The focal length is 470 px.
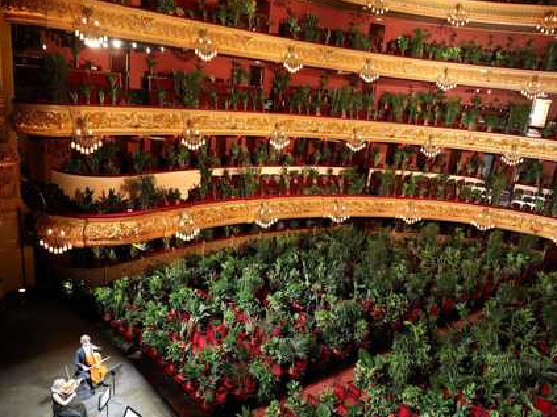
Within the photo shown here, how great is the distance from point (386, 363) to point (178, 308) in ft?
23.2

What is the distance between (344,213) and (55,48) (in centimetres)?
1380

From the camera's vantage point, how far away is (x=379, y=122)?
916 inches

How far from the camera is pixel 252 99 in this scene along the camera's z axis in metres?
20.3

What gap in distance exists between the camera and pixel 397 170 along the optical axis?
84.3ft

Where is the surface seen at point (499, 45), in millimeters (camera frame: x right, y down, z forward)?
(11668, -8533, 25244)

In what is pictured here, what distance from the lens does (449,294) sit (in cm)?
1865

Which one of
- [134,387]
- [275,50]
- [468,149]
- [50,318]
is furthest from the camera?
[468,149]

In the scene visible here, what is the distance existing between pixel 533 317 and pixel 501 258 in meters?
5.47

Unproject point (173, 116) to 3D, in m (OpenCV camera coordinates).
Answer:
(-3.82, -3.30, 17.44)

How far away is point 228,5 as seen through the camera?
19.1 meters

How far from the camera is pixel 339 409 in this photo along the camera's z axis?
12.1 meters

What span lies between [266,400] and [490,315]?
8.97 meters

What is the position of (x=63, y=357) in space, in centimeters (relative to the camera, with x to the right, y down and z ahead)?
(-598, 417, 1288)

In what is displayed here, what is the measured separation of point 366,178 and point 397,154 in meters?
2.04

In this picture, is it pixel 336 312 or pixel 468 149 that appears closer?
pixel 336 312

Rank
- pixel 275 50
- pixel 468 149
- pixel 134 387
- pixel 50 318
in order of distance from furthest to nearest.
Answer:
pixel 468 149, pixel 275 50, pixel 50 318, pixel 134 387

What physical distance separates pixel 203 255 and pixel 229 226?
2.77 meters

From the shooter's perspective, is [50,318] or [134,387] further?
[50,318]

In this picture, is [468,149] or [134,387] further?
[468,149]

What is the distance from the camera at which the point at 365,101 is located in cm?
2326

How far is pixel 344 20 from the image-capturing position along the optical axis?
2436 cm

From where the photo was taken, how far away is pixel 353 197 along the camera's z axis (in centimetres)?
2306
